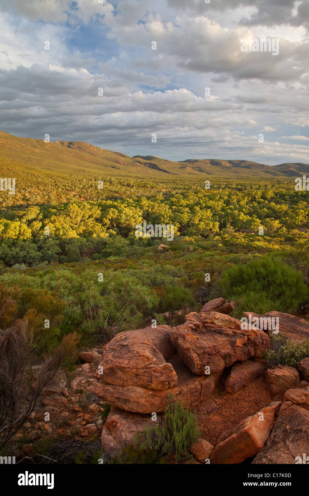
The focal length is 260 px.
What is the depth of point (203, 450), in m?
3.14
